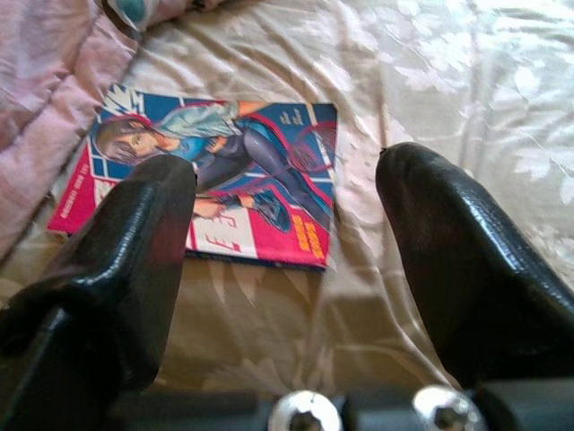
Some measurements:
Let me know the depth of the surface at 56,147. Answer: approx. 11.6 in
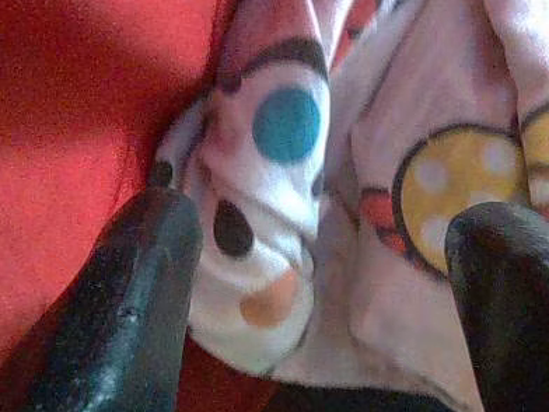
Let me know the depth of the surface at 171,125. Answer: approx. 8.4 in
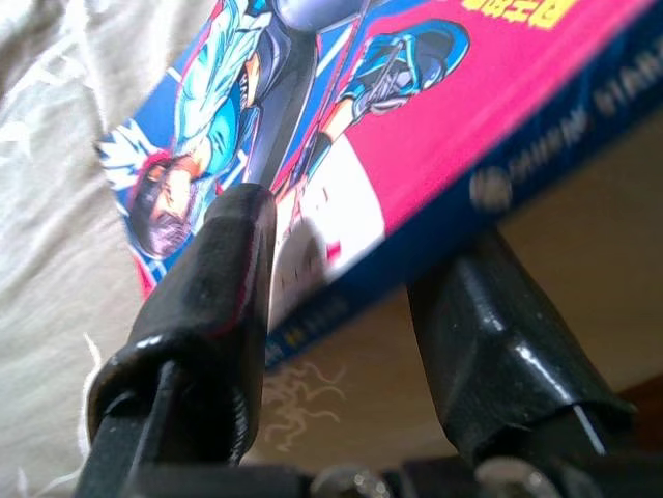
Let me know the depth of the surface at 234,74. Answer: approx. 6.5 in
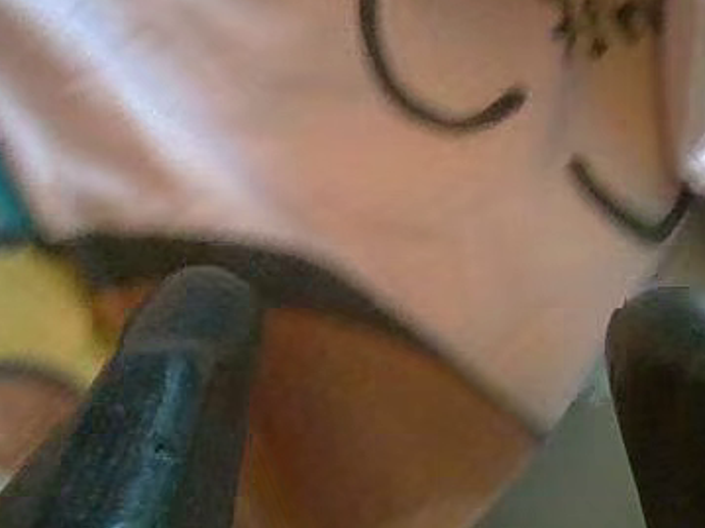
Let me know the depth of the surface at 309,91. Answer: approx. 5.4 in
